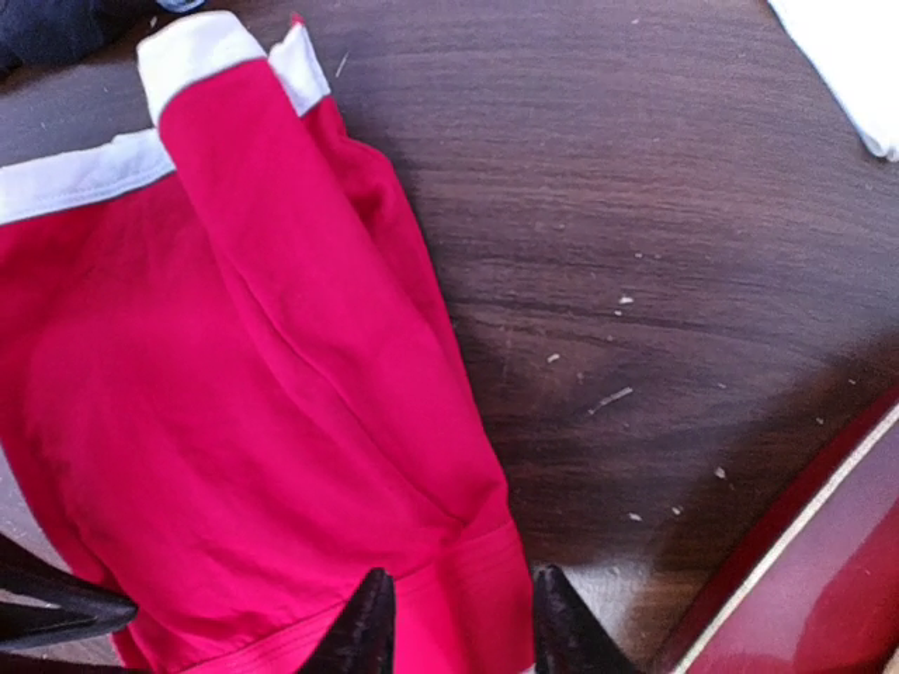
1. which way does the white waistband at pixel x=84, y=169 need to move to get to the red hem at pixel x=478, y=562? left or right?
right
2. Which direction on screen, down or up, brings the red hem at pixel x=478, y=562 to the white waistband at pixel x=84, y=169?
up
